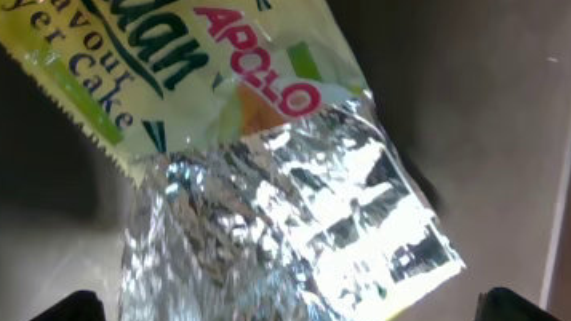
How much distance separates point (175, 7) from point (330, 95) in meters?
0.03

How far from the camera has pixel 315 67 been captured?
0.10 m

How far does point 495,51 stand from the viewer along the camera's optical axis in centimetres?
11.4

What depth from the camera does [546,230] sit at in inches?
5.37

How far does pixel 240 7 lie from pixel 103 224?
2.22 inches

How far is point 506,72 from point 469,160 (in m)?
0.02

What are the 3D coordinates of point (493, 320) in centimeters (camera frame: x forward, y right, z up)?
(9.2, 3.6, -2.8)

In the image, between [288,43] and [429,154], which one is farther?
[429,154]

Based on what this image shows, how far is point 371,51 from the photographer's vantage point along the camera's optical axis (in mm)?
109

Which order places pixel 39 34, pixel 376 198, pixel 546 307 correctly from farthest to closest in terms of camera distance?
1. pixel 546 307
2. pixel 376 198
3. pixel 39 34

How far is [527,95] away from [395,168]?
3.8 cm

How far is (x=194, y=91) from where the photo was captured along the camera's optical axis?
0.09 m

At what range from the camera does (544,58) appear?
0.12 metres

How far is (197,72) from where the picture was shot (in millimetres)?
93

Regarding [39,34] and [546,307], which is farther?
[546,307]

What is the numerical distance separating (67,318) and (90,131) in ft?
0.11

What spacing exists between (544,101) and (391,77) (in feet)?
0.13

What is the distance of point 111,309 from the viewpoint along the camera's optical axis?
0.397 feet

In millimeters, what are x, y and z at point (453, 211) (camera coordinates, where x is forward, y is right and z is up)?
(128, 41, -12)

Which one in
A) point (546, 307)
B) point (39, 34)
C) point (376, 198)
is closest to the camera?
point (39, 34)

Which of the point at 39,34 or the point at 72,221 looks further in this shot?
the point at 72,221

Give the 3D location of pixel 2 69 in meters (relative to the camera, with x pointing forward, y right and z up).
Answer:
(0.098, -0.054, 0.017)

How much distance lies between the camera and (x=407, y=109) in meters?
0.12
